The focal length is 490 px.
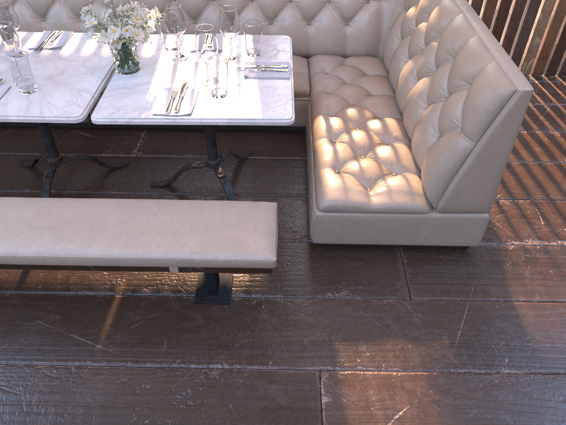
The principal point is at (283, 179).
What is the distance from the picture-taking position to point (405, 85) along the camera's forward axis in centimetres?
256

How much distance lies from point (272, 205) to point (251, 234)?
0.63 ft

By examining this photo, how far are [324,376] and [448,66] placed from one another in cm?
141

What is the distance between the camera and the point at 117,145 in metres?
2.89

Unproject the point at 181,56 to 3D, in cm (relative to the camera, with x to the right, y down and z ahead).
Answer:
(-47, -57, 227)

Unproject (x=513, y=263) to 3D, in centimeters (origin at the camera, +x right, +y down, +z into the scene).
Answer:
(105, 38, 222)

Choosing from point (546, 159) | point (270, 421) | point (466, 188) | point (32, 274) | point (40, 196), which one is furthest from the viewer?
point (546, 159)

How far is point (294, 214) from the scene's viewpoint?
2.45m

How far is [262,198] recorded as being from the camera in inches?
100

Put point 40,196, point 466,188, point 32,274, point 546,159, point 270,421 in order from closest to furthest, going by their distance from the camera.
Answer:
point 270,421 < point 466,188 < point 32,274 < point 40,196 < point 546,159

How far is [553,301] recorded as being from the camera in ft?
6.77

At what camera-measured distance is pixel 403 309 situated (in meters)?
2.02

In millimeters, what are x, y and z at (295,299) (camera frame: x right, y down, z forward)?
(52, 503, 2060)

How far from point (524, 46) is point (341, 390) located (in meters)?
2.83

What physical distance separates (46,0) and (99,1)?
32 cm

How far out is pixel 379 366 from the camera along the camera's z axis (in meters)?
1.83

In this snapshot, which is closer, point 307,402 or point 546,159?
point 307,402

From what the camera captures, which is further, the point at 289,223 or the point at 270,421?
the point at 289,223

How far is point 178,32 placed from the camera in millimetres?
2164

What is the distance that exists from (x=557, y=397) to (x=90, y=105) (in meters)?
2.07

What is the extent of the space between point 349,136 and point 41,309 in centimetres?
158

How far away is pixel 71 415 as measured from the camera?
5.51 ft

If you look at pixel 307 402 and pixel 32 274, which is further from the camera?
pixel 32 274
